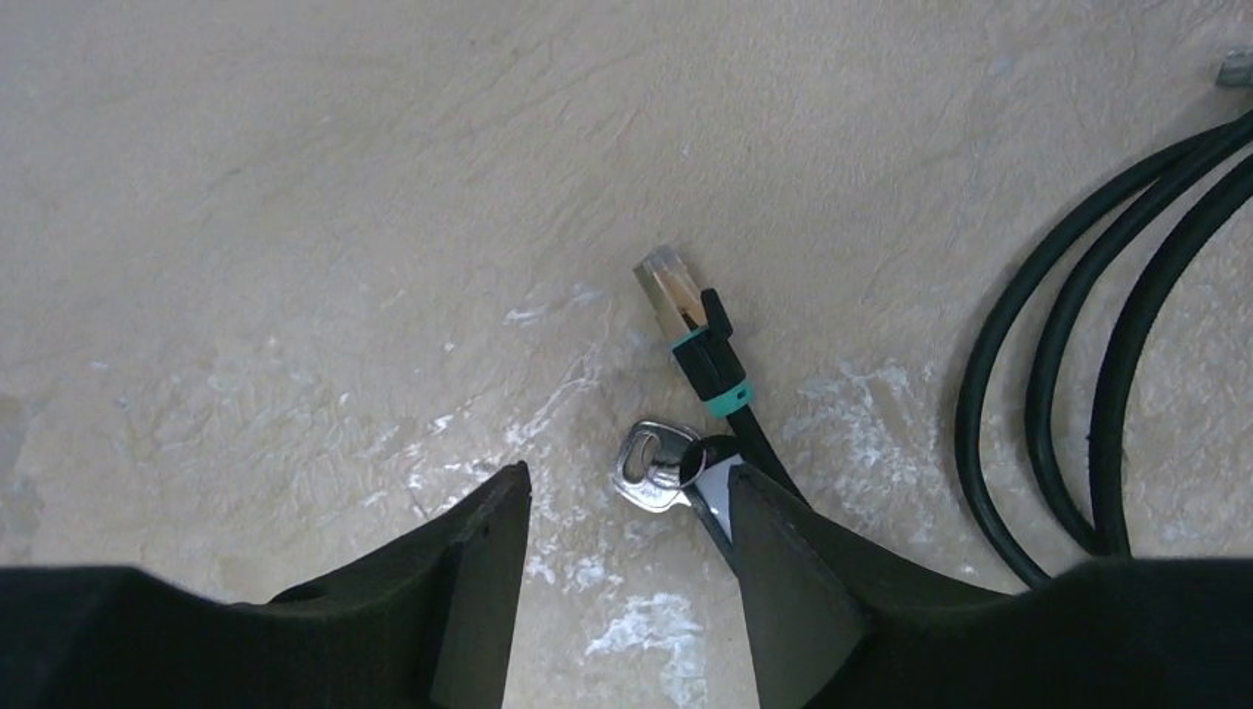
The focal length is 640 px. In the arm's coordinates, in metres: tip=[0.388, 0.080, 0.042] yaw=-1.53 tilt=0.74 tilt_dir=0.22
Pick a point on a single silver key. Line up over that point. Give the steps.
Single silver key: pixel (646, 451)
Spot straight below the gripper: (646, 451)
Error right in the image: about 0.000 m
Error up in the image: about 0.000 m
Image right, in the arm's axes = (cos(yaw), sin(yaw)) = (cos(-1.53), sin(-1.53)) = (0.041, -0.999)
Image up, in the arm's axes = (-sin(yaw), cos(yaw)) = (0.999, 0.041)
Move = error right * image right + error up * image up = 0.000 * (0.041, -0.999) + 0.000 * (0.999, 0.041) = (0.000, 0.000) m
Target = tip + move = (0.388, 0.080) + (0.000, 0.000) = (0.388, 0.080) m
Distance to move = sqrt(0.000^2 + 0.000^2) = 0.000 m
Lined up before moving (within 0.02 m)? 0.000 < 0.02, so yes
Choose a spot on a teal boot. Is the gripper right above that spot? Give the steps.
Teal boot: pixel (695, 333)
Spot straight below the gripper: (646, 451)
Error right in the image: about 0.014 m
Error up in the image: about 0.032 m
Image right, in the arm's axes = (cos(yaw), sin(yaw)) = (cos(-1.53), sin(-1.53)) = (0.041, -0.999)
Image up, in the arm's axes = (-sin(yaw), cos(yaw)) = (0.999, 0.041)
Move = error right * image right + error up * image up = 0.014 * (0.041, -0.999) + 0.032 * (0.999, 0.041) = (0.033, -0.013) m
Target = tip + move = (0.388, 0.080) + (0.033, -0.013) = (0.421, 0.067) m
Distance to move = sqrt(0.033^2 + (-0.013)^2) = 0.035 m
Lined up (within 0.02 m)? 0.035 >= 0.02, so no
